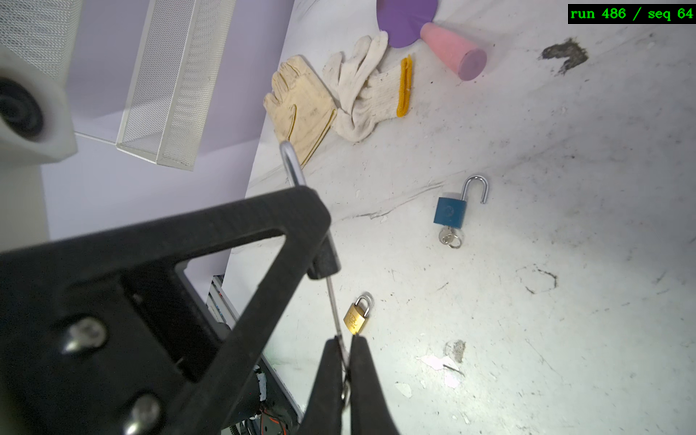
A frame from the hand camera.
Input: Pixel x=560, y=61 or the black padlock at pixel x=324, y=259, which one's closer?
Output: black padlock at pixel x=324, y=259
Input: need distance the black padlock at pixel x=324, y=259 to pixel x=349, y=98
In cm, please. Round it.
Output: 30
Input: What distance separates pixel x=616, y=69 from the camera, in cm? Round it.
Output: 17
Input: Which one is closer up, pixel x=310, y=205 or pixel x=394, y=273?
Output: pixel x=310, y=205
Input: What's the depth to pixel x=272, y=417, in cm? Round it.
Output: 36
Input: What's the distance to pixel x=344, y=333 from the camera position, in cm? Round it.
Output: 30
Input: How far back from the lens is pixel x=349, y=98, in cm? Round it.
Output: 34
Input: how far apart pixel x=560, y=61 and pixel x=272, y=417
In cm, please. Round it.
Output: 51
